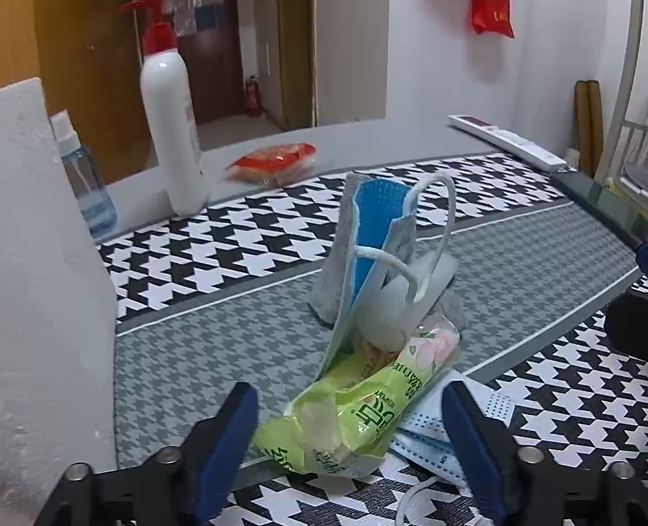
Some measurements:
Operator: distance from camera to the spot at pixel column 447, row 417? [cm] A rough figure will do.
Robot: 10 centimetres
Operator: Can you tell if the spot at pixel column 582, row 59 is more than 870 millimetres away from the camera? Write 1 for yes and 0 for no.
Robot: 1
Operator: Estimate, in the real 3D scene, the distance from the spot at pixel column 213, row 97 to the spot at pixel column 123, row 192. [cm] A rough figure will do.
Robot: 351 centimetres
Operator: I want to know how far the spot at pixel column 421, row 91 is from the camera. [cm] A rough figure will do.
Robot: 125 centimetres
